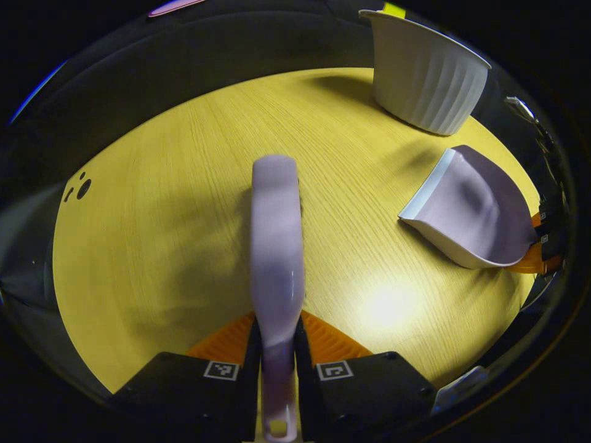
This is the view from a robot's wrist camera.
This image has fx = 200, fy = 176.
I want to know how far the point at pixel 157,234 is from the camera. In centimetres, please.
approx. 18.2cm
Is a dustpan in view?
Yes, on the right.
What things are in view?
A brush-like tool with a pale handle, a dustpan, a whitish bin, a wooden tabletop and orange gripper fingers.
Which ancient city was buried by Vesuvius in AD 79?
Pompeii was buried when Mount Vesuvius erupted in AD 79.
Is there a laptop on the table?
No, there's no laptop.
